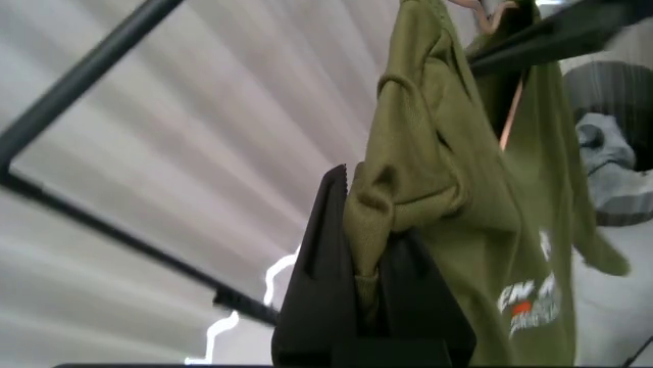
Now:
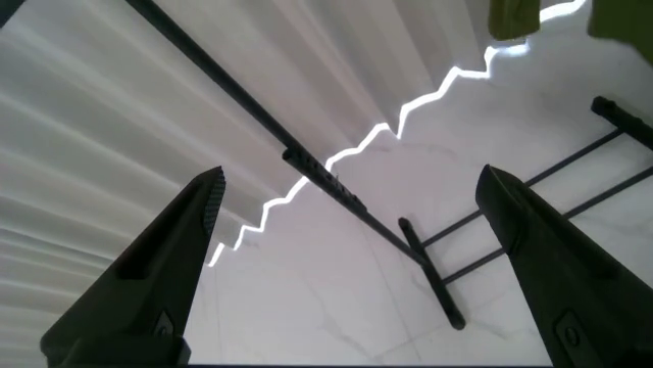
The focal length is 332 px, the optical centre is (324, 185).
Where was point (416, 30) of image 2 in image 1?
[324, 145]
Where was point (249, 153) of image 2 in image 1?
[183, 284]
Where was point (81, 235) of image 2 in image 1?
out of view
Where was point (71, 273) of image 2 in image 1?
out of view
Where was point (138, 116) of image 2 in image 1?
[53, 272]
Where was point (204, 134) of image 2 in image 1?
[131, 275]
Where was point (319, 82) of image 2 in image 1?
[245, 203]
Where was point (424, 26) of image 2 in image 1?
[330, 141]
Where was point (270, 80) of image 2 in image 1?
[197, 210]
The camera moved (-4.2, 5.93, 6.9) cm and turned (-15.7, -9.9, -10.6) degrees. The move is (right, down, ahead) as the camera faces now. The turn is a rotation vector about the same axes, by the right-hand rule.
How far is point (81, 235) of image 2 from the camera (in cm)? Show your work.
In image 1: out of view, so can't triangulate
Depth by eye ≈ 132.0 cm
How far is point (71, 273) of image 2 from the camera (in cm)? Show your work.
In image 1: out of view, so can't triangulate
Depth by eye ≈ 144.2 cm
